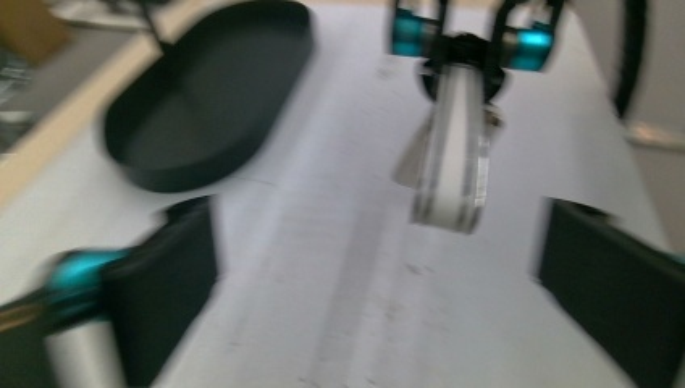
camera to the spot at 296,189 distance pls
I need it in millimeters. 284 mm.
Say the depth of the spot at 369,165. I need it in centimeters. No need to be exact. 30 cm.
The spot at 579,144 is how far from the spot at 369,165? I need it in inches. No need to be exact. 7 in.
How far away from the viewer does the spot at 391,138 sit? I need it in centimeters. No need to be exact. 31 cm.
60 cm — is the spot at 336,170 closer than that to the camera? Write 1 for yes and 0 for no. 1
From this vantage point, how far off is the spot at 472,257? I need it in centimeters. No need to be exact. 24 cm.
